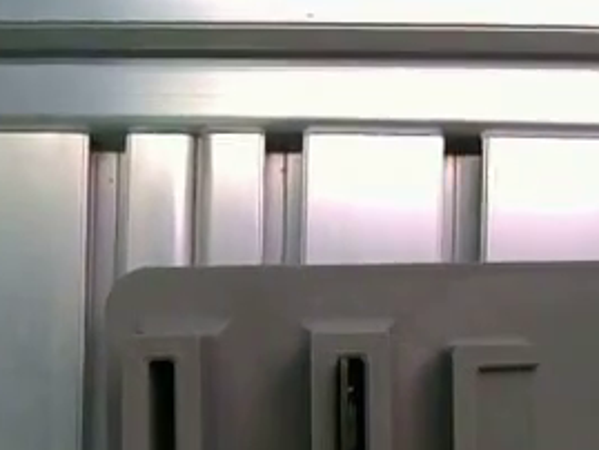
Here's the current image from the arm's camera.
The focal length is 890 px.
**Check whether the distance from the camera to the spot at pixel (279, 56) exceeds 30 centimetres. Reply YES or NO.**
NO

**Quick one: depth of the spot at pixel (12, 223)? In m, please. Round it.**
0.20 metres

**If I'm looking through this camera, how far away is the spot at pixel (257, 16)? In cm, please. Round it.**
20 centimetres

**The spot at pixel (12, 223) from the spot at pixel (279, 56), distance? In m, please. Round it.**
0.07 metres

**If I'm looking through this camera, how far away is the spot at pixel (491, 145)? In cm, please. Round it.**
20 centimetres

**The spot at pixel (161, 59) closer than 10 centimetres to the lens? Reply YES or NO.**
NO

